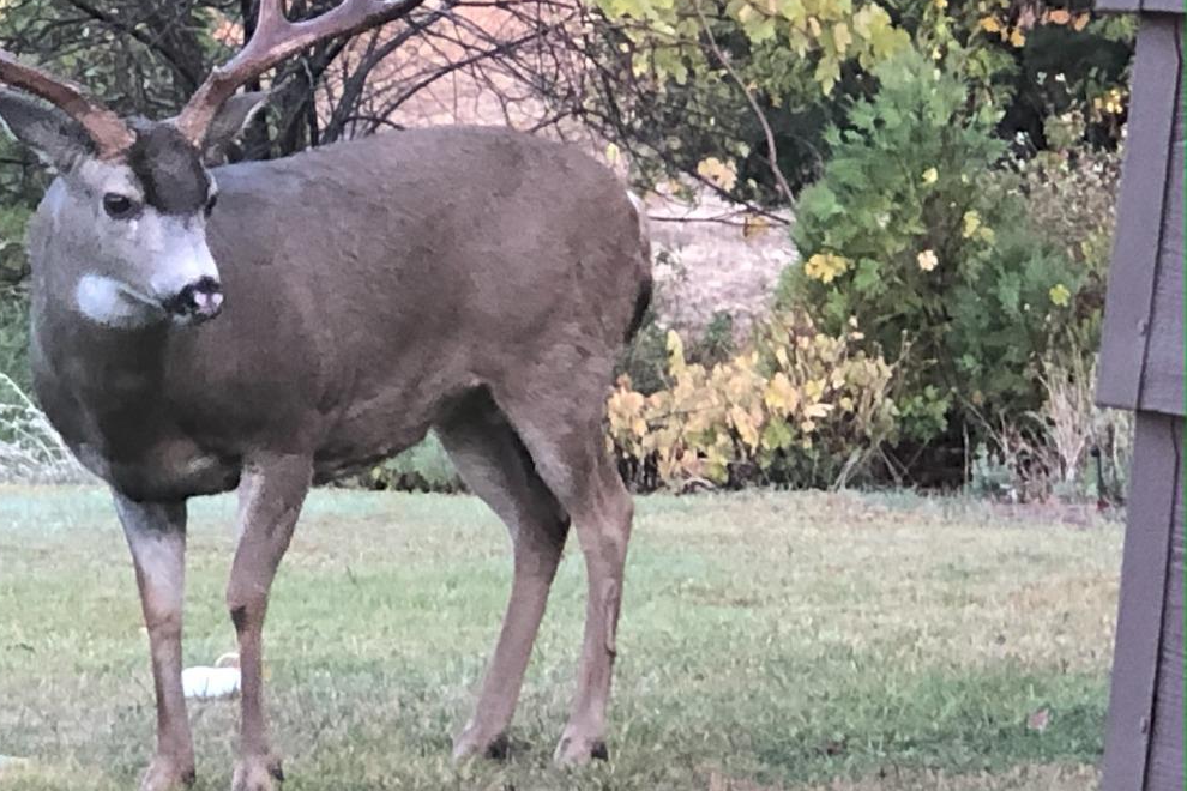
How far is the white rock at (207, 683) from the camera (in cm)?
745.3
